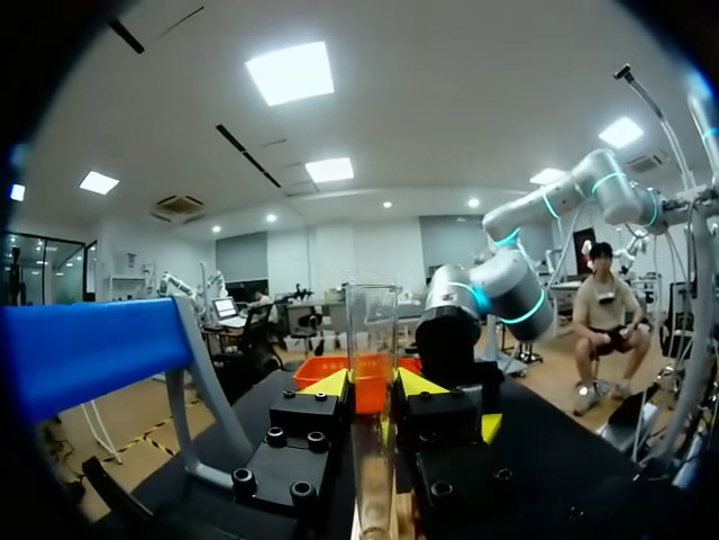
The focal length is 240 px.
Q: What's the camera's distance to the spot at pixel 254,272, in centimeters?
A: 539.3
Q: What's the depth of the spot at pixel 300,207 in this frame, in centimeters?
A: 411.6
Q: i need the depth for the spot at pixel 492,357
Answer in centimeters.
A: 223.9
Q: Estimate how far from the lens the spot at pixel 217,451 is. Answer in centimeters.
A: 26.4
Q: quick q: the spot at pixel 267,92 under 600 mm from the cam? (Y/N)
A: N
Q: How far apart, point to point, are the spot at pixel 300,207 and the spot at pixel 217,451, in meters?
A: 4.321
